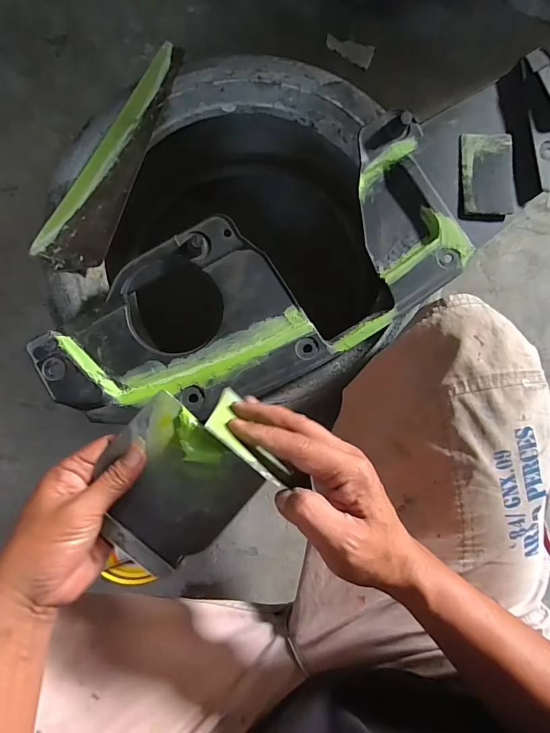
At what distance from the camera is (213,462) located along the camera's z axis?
0.331 meters

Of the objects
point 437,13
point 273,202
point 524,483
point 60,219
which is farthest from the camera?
point 437,13

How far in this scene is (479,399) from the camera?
371mm

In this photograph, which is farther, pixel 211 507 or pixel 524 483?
pixel 524 483

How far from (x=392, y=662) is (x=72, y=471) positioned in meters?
0.333

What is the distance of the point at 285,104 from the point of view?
552 mm

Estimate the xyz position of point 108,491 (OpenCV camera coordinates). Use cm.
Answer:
(-12.6, 9.5, 29.4)

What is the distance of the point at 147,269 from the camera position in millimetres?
490

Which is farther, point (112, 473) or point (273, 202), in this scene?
point (273, 202)

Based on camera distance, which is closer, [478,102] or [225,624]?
[225,624]

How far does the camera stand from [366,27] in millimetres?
1067

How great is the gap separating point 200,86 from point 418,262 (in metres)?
0.388

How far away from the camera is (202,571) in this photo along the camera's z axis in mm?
668

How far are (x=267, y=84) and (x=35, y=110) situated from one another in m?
0.532

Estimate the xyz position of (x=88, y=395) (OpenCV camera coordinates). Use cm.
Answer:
(-21.7, 3.4, 45.4)

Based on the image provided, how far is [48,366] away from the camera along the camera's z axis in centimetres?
44.8

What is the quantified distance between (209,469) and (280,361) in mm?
194

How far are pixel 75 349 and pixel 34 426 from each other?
33.0 cm

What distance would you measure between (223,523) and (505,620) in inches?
8.89

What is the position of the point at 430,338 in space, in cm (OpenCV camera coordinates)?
(16.1, -2.9, 40.4)

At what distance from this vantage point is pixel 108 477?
301mm

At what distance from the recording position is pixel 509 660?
269mm

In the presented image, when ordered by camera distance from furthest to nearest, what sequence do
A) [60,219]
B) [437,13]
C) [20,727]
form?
1. [437,13]
2. [60,219]
3. [20,727]
